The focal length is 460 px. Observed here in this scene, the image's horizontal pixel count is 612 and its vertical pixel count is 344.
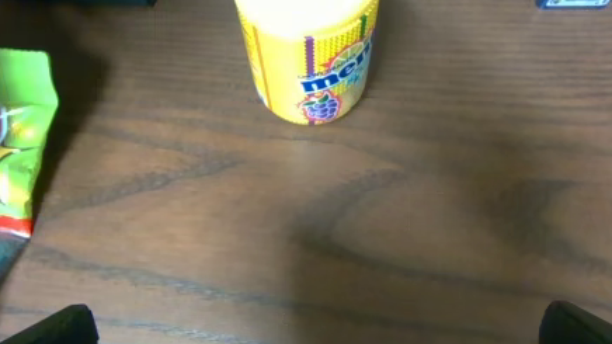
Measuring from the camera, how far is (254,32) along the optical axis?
6.71 inches

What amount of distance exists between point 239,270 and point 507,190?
131mm

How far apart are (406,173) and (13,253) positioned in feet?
0.615

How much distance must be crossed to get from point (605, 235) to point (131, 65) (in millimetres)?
252

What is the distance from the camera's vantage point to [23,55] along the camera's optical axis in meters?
0.212

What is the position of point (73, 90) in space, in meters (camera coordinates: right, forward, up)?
(-0.125, 0.244, 0.044)

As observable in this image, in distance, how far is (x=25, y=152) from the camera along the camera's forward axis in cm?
21.2

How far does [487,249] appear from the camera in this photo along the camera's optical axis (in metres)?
0.204

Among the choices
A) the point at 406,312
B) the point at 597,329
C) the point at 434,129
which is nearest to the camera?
the point at 597,329

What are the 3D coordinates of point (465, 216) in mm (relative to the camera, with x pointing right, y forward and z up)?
(74, 210, -21)

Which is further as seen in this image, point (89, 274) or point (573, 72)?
point (573, 72)

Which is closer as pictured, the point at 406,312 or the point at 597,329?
the point at 597,329

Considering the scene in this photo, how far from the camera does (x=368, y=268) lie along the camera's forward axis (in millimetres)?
203

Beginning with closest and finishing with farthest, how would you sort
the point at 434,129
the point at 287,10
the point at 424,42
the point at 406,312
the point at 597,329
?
the point at 597,329
the point at 287,10
the point at 406,312
the point at 434,129
the point at 424,42

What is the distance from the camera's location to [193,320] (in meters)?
0.198

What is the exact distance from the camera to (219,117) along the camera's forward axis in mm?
235

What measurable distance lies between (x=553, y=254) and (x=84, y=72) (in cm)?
25.4

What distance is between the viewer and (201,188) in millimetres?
220

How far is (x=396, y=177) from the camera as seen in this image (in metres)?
0.219

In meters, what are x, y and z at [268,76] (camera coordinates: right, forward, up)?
(-0.016, 0.196, 0.041)

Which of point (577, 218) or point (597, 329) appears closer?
point (597, 329)

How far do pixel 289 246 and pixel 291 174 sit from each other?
0.115ft

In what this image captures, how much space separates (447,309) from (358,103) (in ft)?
0.355
